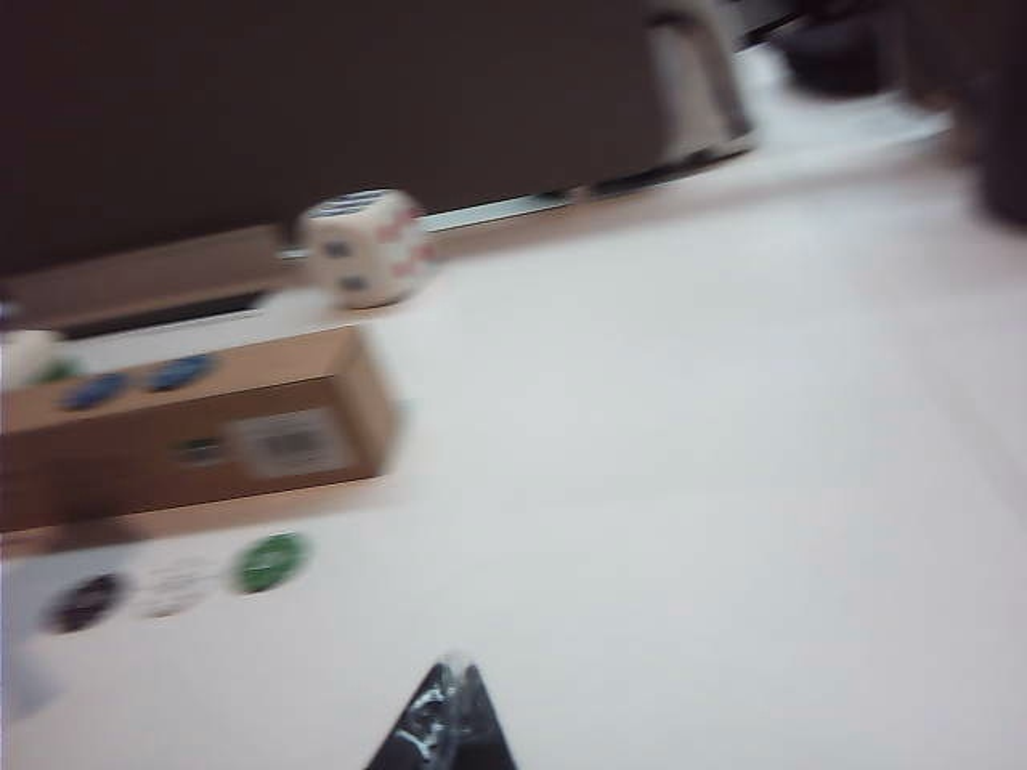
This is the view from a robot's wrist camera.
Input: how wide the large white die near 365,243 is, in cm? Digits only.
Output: 10.9
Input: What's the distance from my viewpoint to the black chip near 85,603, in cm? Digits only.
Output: 37.9
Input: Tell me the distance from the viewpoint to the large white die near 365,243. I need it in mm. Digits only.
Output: 603
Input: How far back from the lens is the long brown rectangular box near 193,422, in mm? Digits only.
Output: 405
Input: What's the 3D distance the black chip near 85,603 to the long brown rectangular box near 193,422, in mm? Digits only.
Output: 105
